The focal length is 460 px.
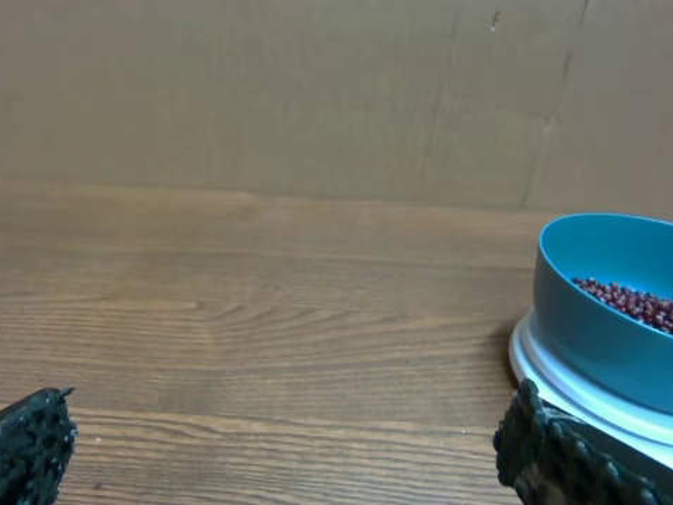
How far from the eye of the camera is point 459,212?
2.005 feet

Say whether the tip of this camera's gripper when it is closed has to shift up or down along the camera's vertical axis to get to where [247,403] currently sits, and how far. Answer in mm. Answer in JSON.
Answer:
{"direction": "down", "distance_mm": 67}

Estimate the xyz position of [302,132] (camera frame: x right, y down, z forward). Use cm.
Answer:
(-4.5, -15.3, 58.0)

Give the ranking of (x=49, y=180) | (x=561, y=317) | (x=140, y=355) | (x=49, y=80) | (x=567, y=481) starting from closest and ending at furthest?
(x=567, y=481), (x=561, y=317), (x=140, y=355), (x=49, y=80), (x=49, y=180)

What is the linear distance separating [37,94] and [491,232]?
586mm

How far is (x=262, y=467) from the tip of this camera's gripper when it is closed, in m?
0.19

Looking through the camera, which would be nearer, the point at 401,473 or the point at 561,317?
the point at 401,473

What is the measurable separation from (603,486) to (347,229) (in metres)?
0.47

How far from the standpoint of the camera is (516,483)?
0.10m

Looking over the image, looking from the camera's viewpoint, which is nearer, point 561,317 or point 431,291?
point 561,317

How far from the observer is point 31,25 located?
497mm

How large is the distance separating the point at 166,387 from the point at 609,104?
0.60m

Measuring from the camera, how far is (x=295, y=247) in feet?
1.60

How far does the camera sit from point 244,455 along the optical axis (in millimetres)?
266

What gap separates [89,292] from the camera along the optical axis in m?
0.38

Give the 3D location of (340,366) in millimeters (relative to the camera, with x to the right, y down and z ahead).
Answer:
(2, 85, 340)

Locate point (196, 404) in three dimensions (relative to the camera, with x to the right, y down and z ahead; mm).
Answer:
(-92, 101, 293)

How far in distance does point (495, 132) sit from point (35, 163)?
1.985 feet

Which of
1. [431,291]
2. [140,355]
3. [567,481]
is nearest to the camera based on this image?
[567,481]

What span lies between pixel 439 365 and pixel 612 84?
444mm

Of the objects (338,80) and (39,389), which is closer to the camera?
(39,389)

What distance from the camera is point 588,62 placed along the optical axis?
563 mm

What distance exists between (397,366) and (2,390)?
0.28m

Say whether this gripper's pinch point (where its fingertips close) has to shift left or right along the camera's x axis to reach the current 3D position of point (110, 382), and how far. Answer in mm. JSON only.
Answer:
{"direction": "left", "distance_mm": 146}

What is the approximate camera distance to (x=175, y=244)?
46.5cm

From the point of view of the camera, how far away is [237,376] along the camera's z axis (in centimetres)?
31.8

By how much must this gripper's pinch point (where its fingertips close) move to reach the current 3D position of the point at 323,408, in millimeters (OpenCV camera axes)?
(0, 70, 209)
